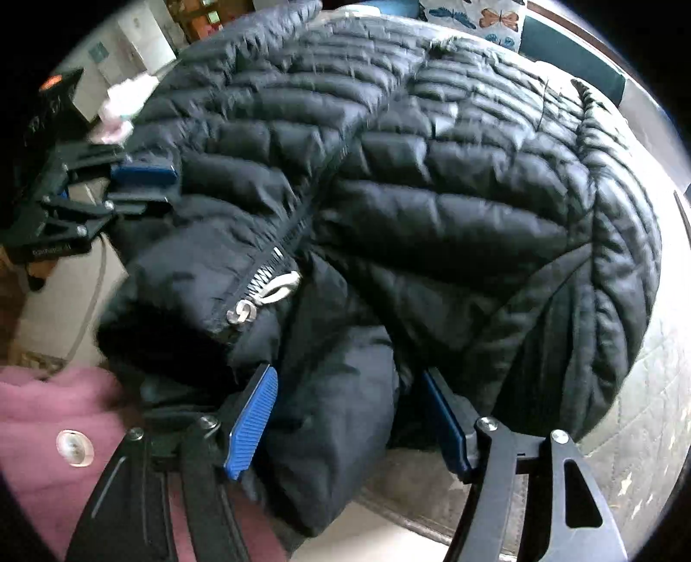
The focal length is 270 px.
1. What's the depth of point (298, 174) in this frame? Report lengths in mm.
152 mm, roughly.
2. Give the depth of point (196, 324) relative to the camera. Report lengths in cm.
I'd say 9.6 cm.
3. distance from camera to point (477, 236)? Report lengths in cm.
Estimated at 12.7 cm.
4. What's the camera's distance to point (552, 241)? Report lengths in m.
Depth: 0.117 m.
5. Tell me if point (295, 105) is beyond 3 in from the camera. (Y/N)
Y
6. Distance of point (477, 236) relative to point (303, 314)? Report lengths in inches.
4.0 in or so.
